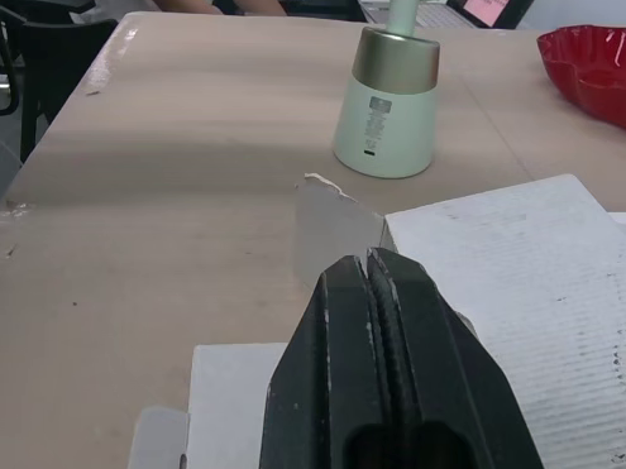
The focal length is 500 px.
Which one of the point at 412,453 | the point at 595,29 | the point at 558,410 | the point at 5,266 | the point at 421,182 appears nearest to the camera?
the point at 412,453

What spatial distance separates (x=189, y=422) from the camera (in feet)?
0.745

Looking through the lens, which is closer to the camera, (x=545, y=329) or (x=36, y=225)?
(x=545, y=329)

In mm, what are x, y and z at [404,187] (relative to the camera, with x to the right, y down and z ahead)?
(70, -36, 381)

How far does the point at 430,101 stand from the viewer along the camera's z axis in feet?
1.171

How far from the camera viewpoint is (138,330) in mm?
265

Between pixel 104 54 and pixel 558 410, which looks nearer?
pixel 558 410

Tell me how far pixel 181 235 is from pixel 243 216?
0.143 ft

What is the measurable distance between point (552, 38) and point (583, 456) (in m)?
0.506

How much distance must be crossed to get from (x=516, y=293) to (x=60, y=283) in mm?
245

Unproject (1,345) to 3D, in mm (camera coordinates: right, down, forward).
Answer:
(-157, 56, 254)

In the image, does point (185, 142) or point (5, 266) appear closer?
point (5, 266)

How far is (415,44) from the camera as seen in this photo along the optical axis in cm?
32.1

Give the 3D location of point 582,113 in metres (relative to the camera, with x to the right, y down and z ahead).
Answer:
(0.291, -0.131, 0.524)

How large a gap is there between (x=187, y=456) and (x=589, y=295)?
17.1 centimetres

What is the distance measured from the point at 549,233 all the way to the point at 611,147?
35.7cm

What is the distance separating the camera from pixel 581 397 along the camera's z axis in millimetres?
138

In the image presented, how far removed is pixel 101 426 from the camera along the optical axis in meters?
0.225

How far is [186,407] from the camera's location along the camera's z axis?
234 millimetres

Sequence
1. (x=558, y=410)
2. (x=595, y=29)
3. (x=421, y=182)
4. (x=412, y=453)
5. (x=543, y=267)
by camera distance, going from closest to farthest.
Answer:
(x=412, y=453)
(x=558, y=410)
(x=543, y=267)
(x=421, y=182)
(x=595, y=29)

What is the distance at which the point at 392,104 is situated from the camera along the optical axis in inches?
13.63

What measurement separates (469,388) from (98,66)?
55.3 centimetres

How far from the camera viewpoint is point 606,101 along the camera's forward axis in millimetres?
471
